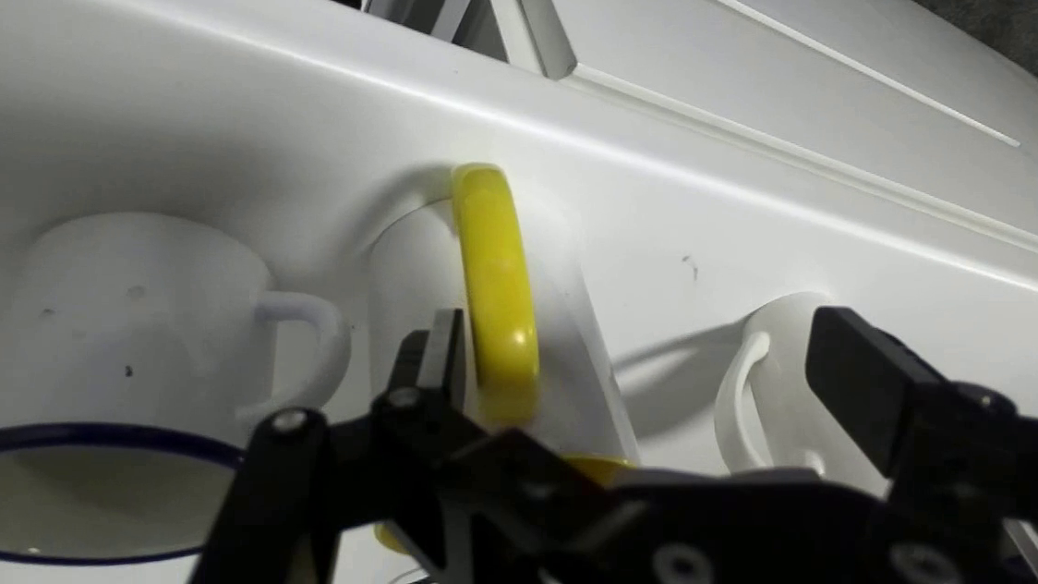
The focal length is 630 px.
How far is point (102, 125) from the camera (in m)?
0.17
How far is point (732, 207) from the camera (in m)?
0.25
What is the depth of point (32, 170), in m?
0.18
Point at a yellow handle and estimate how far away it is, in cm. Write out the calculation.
Location: (494, 278)
Opposite edges: (467, 300), (530, 291)
Span in the image = sqrt((530 - 467)^2 + (300 - 291)^2) = 64 px
True span ≈ 1.5 cm
Depth = focal length * true span / span in the image = 630 * 1.5 / 64 = 14.8 cm
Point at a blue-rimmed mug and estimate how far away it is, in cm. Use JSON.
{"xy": [117, 358], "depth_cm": 16.2}
